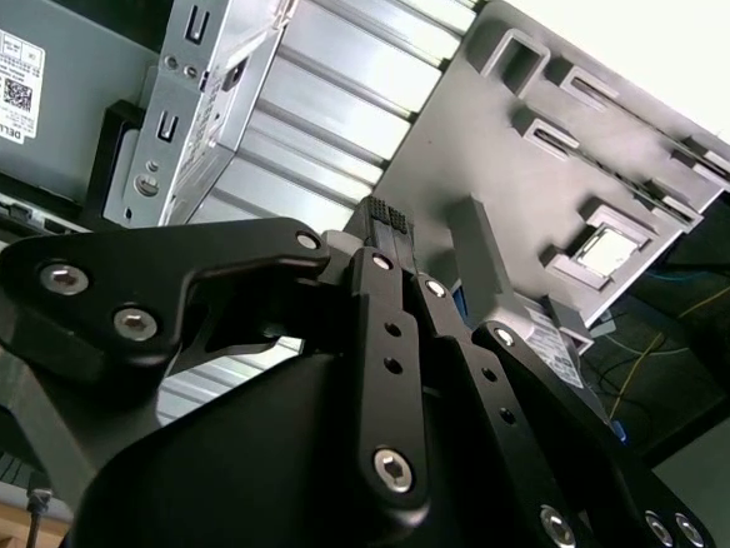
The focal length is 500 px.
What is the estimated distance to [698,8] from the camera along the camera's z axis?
304 mm

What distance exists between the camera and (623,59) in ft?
1.048

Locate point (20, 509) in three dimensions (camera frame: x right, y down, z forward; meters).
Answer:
(-0.665, 0.455, 0.934)

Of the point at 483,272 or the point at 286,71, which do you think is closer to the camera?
the point at 483,272

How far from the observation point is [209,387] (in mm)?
487

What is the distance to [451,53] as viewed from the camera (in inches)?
12.61

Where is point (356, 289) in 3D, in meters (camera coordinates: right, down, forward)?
(-0.002, 0.003, 0.109)

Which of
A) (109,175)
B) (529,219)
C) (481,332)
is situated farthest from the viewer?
(529,219)

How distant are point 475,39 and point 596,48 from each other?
7.9cm

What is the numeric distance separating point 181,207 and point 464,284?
172 millimetres

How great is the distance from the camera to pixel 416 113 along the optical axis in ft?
1.125

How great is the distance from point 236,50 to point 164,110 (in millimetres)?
42

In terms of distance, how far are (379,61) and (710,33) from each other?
209 mm

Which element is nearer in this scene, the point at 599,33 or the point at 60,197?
the point at 60,197

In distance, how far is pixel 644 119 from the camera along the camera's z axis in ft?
1.102

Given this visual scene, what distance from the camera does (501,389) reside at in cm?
9.4

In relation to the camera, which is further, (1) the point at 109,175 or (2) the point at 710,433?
(2) the point at 710,433

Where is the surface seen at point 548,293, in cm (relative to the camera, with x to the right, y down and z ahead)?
(15.2, 1.6, 41.5)

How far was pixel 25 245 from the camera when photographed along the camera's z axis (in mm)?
73

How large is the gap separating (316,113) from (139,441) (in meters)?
0.313

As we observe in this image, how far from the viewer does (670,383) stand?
1.653 m

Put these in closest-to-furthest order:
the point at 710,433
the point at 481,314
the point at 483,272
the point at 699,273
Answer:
the point at 481,314
the point at 483,272
the point at 699,273
the point at 710,433

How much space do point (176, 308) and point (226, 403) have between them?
0.017 m
